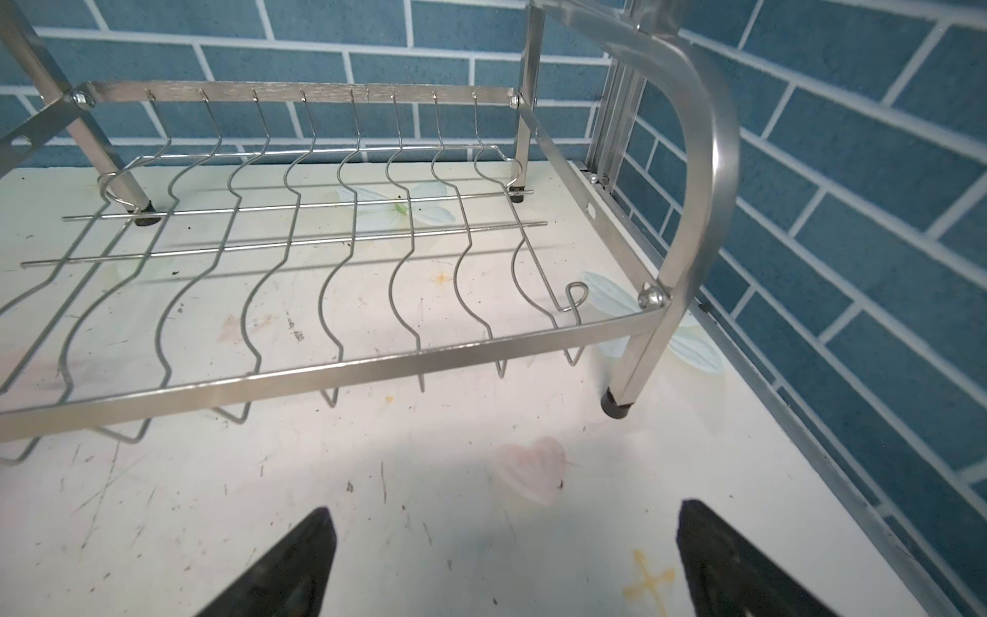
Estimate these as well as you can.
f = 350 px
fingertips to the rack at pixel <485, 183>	34 cm
